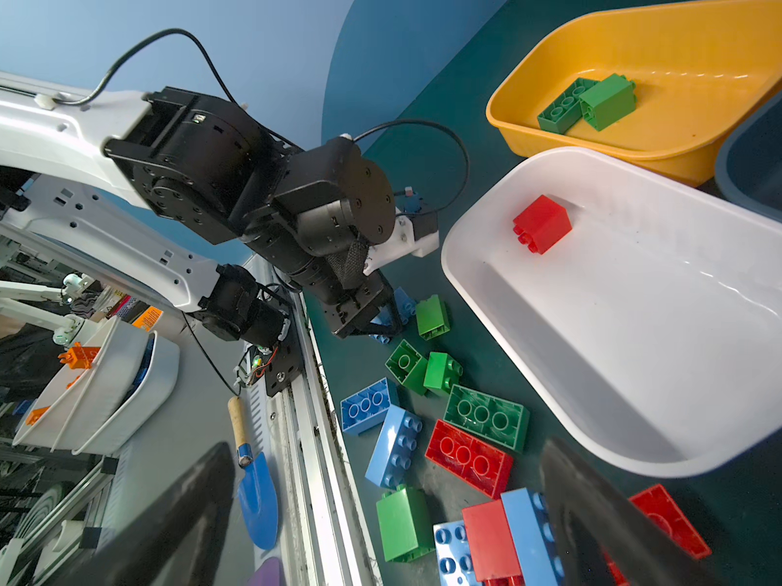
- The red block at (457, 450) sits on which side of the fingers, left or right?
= right
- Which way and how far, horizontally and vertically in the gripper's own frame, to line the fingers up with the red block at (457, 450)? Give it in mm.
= 66 right, 159 down
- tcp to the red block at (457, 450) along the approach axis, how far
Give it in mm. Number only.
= 116
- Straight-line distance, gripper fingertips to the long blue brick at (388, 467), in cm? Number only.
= 22.9
